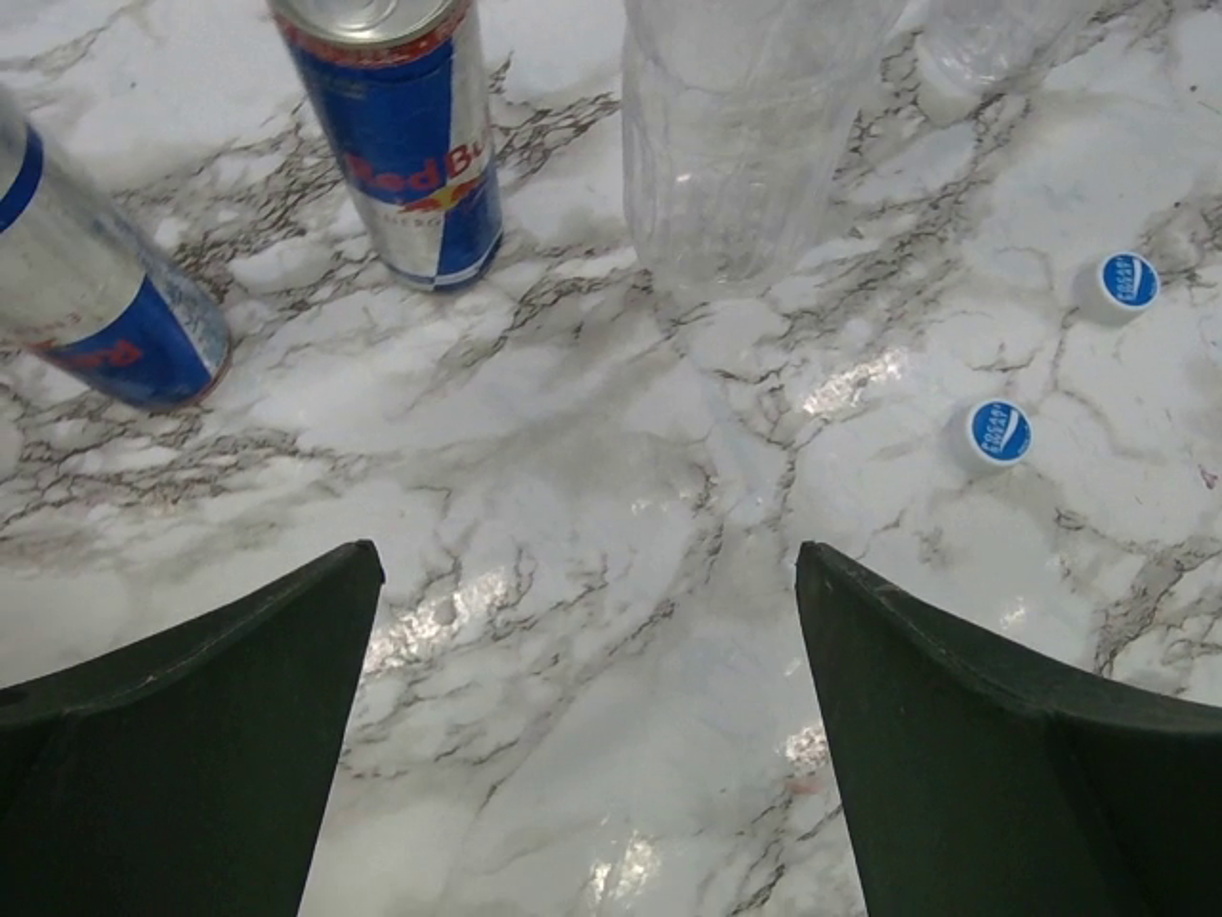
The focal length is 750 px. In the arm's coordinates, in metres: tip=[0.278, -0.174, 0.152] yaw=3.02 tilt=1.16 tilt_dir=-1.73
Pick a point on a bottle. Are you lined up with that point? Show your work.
Bottle: pixel (978, 46)
Where the gripper would land if it went straight down: (568, 618)
Error right in the picture ≈ 0.195 m
Error up in the picture ≈ 0.273 m
Picture right, in the arm's axes = (cos(yaw), sin(yaw)) = (cos(3.02), sin(3.02)) = (-0.993, 0.121)
Picture up, in the arm's axes = (-sin(yaw), cos(yaw)) = (-0.121, -0.993)
Move = error right × picture right + error up × picture up = 0.195 × (-0.993, 0.121) + 0.273 × (-0.121, -0.993) = (-0.227, -0.247) m
New position = tip + move = (0.278, -0.174) + (-0.227, -0.247) = (0.051, -0.421) m
Length of the move = √((-0.227)² + (-0.247)²) = 0.335 m
Lined up (within 0.02 m)? 0.335 ≥ 0.02, so no
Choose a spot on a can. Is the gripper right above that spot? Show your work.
Can: pixel (392, 67)
Where the gripper would land if it went straight down: (568, 618)
Error right in the picture ≈ -0.049 m
Error up in the picture ≈ 0.125 m
Picture right, in the arm's axes = (cos(yaw), sin(yaw)) = (cos(3.02), sin(3.02)) = (-0.993, 0.121)
Picture up, in the arm's axes = (-sin(yaw), cos(yaw)) = (-0.121, -0.993)
Move = error right × picture right + error up × picture up = -0.049 × (-0.993, 0.121) + 0.125 × (-0.121, -0.993) = (0.034, -0.130) m
New position = tip + move = (0.278, -0.174) + (0.034, -0.130) = (0.312, -0.304) m
Length of the move = √(0.034² + (-0.130)²) = 0.134 m
Lined up (within 0.02 m)? 0.134 ≥ 0.02, so no
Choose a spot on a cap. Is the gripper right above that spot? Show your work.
Cap: pixel (1117, 287)
Where the gripper would land if it went straight down: (568, 618)
Error right in the picture ≈ 0.232 m
Error up in the picture ≈ 0.137 m
Picture right, in the arm's axes = (cos(yaw), sin(yaw)) = (cos(3.02), sin(3.02)) = (-0.993, 0.121)
Picture up, in the arm's axes = (-sin(yaw), cos(yaw)) = (-0.121, -0.993)
Move = error right × picture right + error up × picture up = 0.232 × (-0.993, 0.121) + 0.137 × (-0.121, -0.993) = (-0.247, -0.108) m
New position = tip + move = (0.278, -0.174) + (-0.247, -0.108) = (0.031, -0.282) m
Length of the move = √((-0.247)² + (-0.108)²) = 0.270 m
Lined up (within 0.02 m)? 0.270 ≥ 0.02, so no
